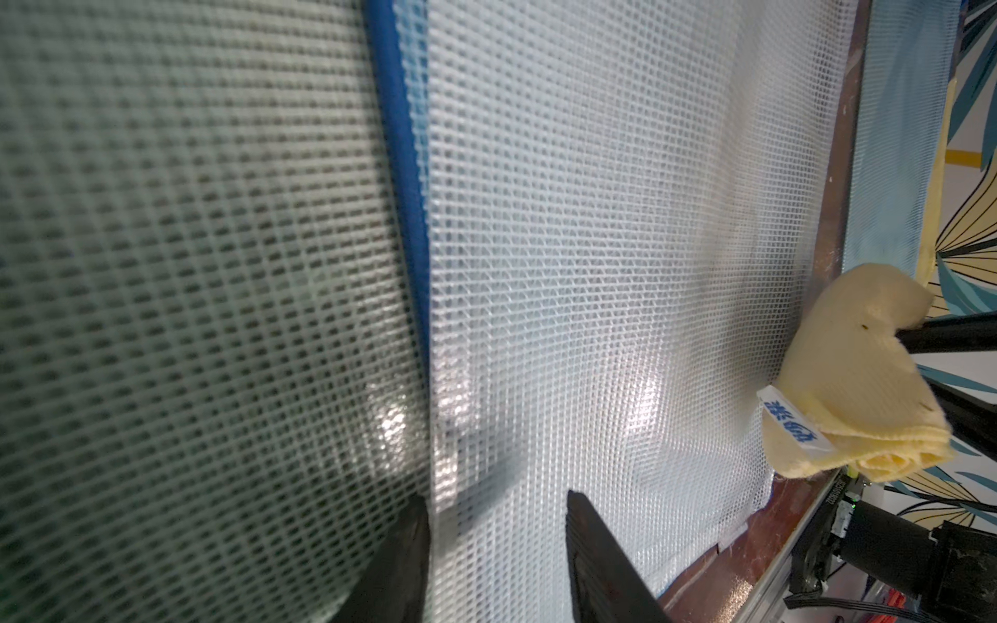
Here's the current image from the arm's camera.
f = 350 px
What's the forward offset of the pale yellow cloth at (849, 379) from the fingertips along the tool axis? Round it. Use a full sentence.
For the fingertips to be even with the pale yellow cloth at (849, 379), the arm must advance 3 in.
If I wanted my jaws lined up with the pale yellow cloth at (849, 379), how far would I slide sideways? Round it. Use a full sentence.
The horizontal offset in the image from the tool tip to the pale yellow cloth at (849, 379) is 6 in right.
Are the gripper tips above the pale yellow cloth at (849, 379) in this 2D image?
No.
